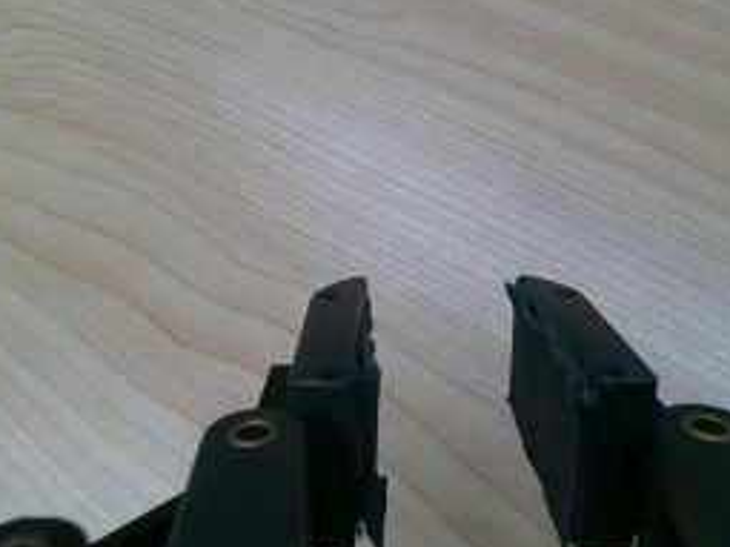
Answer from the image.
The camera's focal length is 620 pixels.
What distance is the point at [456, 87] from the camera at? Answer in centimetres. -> 19.1
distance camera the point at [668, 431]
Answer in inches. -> 2.6
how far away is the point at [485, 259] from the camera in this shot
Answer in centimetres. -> 16.4
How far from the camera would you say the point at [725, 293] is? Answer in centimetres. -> 14.8
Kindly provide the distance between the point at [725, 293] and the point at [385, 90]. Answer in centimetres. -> 11.3
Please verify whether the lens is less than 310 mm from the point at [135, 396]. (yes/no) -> yes
